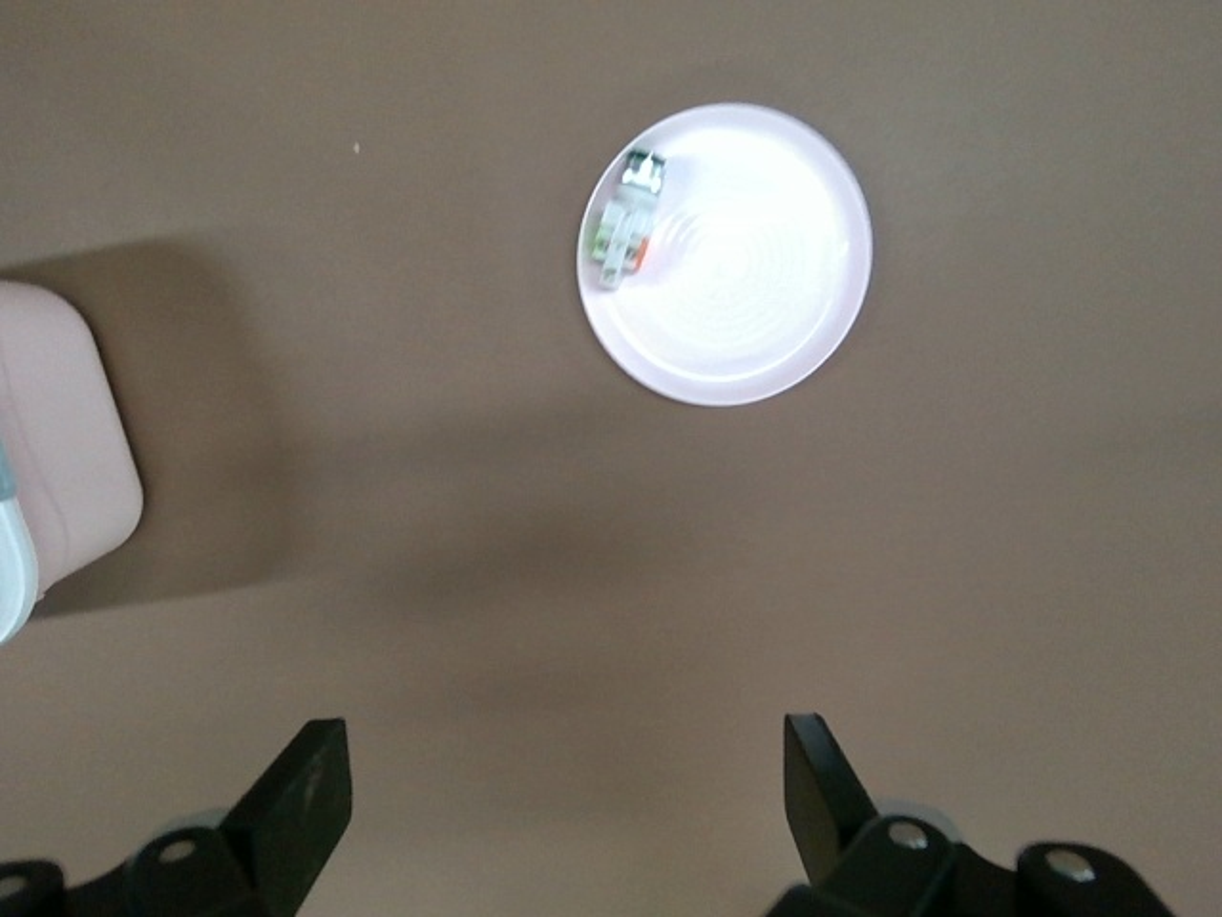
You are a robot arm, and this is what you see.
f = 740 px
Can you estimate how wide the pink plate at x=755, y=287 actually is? 0.187 m
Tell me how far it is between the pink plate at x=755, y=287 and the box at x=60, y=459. 0.457 m
